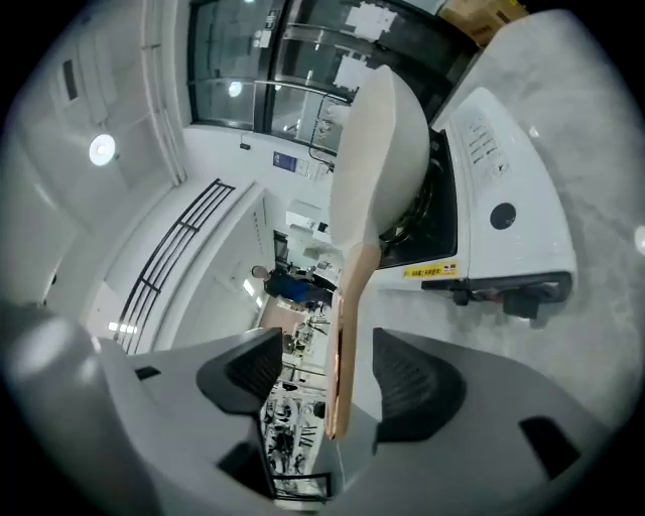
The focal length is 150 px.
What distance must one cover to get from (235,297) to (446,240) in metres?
4.733

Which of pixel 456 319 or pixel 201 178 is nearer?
pixel 456 319

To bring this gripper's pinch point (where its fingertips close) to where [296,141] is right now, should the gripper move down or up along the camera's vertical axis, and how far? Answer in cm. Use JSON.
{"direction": "up", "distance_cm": 208.0}

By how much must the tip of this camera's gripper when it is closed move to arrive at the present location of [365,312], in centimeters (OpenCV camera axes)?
(11.6, 10.4, 30.2)

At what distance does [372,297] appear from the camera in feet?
1.314

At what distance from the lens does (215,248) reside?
2.145m

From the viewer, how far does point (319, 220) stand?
303.8 centimetres

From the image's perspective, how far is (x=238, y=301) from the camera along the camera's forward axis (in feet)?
13.359

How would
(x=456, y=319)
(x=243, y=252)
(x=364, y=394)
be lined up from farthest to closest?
1. (x=243, y=252)
2. (x=364, y=394)
3. (x=456, y=319)

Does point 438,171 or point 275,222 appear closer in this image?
point 438,171

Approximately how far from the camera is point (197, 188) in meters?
2.670

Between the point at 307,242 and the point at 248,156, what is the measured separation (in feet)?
7.216

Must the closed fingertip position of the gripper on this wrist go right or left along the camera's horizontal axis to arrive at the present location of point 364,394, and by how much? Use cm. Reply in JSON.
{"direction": "right", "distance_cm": 8.7}

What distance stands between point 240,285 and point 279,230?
1813mm

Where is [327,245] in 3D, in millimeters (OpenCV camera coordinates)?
(4, -274, 3482)

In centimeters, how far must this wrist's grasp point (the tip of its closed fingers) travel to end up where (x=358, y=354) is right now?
32.9

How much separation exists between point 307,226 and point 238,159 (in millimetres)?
1982

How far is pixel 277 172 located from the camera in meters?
2.580

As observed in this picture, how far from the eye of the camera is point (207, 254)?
206.9 cm

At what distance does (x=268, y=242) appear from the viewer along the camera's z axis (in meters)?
4.646

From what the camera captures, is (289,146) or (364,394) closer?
(364,394)

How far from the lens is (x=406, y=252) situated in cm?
19.5

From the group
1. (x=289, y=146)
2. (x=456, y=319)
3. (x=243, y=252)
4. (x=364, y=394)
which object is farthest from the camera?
(x=243, y=252)

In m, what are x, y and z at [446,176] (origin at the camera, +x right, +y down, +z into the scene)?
(0.146, -0.098, 0.144)

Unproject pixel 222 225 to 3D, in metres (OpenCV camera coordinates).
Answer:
(-1.840, -0.565, 2.340)

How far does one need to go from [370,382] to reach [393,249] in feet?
0.905

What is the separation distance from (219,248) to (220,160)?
197.6 cm
